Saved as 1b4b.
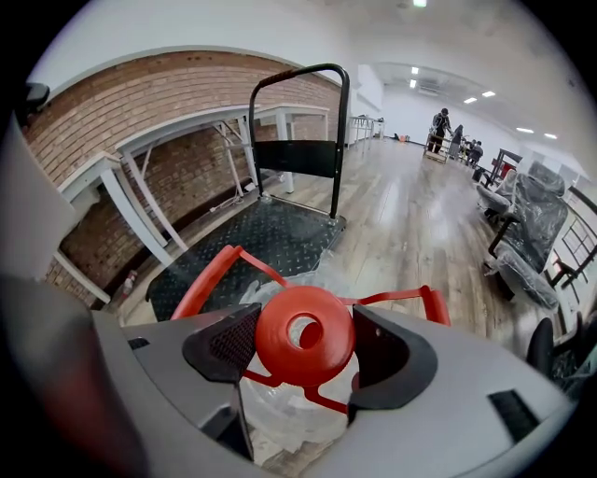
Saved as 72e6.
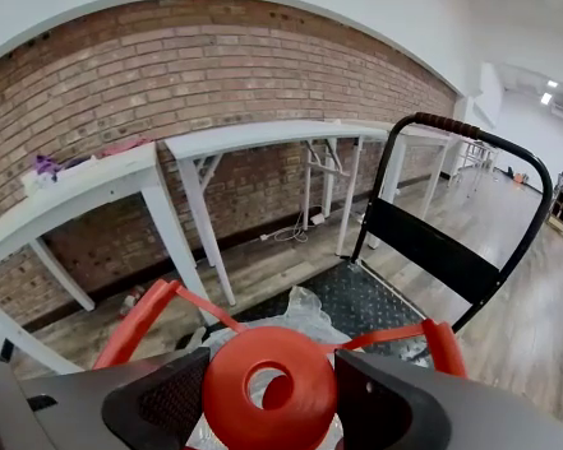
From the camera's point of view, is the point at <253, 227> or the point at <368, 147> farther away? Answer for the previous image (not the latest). the point at <368, 147>
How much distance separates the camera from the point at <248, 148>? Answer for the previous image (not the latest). 121 cm
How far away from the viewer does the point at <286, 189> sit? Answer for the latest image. 133 cm
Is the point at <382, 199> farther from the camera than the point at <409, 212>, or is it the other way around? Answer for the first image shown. the point at <382, 199>
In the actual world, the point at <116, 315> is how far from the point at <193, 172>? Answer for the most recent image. 99 cm
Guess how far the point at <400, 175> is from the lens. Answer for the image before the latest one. 162 cm
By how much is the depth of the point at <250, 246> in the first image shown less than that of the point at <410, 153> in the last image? 149 cm
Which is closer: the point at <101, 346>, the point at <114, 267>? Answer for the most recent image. the point at <101, 346>
